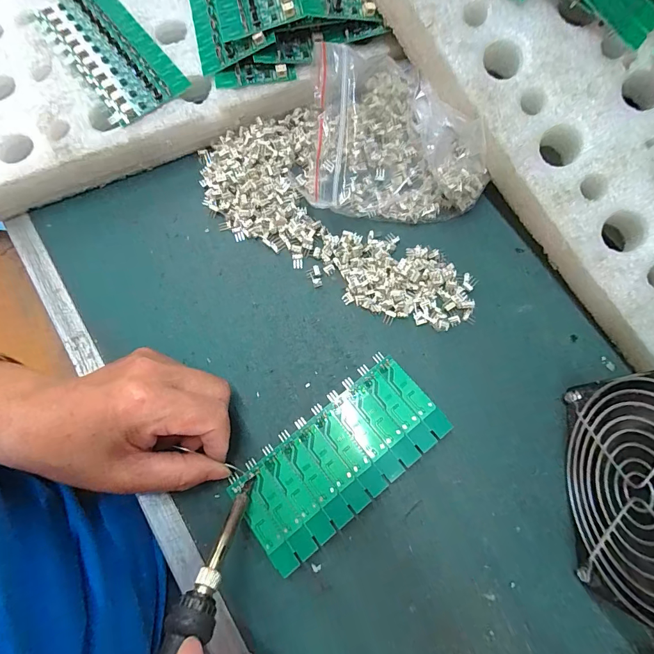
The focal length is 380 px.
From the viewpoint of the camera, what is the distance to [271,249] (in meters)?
0.294

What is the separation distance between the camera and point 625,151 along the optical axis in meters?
0.245

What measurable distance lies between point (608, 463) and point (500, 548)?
8.3cm

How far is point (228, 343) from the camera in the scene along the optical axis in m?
0.277

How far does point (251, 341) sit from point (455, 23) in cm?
25.6

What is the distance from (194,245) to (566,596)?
0.343 m

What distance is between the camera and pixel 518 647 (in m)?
0.224

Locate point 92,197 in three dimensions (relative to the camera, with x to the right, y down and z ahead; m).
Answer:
(-0.192, -0.106, 0.312)

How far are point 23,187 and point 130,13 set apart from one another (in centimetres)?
16.8

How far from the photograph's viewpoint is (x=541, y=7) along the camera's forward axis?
0.826 ft

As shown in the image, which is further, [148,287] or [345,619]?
[148,287]

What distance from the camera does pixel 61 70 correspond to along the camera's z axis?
0.978 feet

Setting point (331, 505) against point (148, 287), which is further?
point (148, 287)

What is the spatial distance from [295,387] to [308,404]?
0.015 meters

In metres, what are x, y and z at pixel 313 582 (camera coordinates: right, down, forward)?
(-0.009, 0.159, 0.237)

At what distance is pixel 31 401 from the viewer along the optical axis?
0.213 metres

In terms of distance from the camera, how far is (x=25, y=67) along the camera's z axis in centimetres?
30.2

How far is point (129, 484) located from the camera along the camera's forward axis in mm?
210

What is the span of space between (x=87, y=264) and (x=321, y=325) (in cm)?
19.2

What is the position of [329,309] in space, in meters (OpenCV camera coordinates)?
(0.002, -0.013, 0.283)

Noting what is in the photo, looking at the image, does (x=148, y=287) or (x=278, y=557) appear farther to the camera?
(x=148, y=287)
